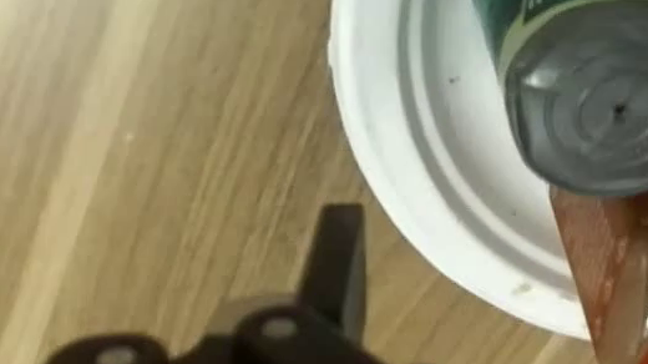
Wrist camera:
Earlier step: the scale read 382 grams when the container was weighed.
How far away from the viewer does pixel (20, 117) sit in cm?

26

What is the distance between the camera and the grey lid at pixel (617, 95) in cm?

17

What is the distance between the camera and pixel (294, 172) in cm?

27

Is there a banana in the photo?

No, there isn't.

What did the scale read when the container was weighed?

The scale read 382 grams.

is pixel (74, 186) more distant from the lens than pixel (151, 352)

yes

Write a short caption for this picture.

Robot gripper beside a plate of items

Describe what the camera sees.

A white plate sits on a wooden surface with light and dark grain. A green container with a round grey end and a reddish, partly see-through item lie on or over the plate at the right. Dark gripper parts show at the bottom of the view.

